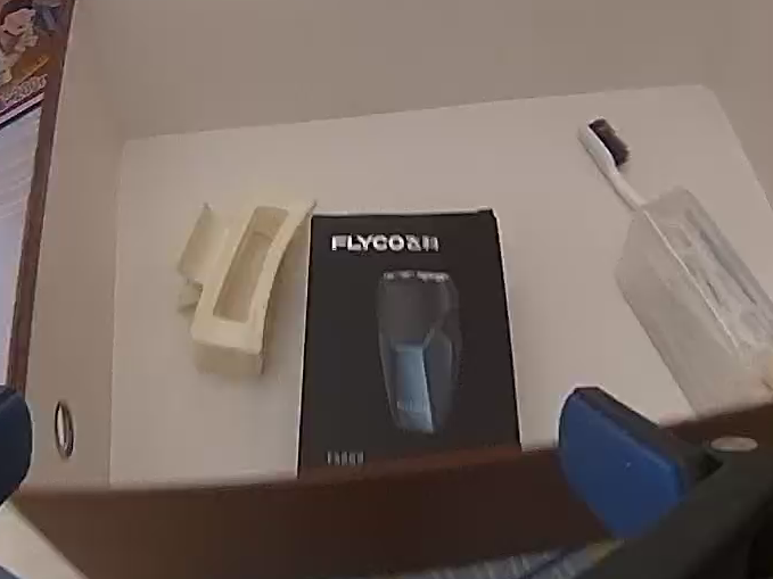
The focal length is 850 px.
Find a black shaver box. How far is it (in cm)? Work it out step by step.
Pixel: (411, 365)
Opposite edges: (305, 342), (508, 326)
Span in the image = √((508 - 305)² + (342 - 326)²) = 204 px
Physical span ≈ 7.9 cm
Depth = focal length × physical span / span in the image = 850 × 7.9 / 204 = 32.9 cm
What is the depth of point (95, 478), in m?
0.305
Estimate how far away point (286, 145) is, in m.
0.445
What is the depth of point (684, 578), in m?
0.068
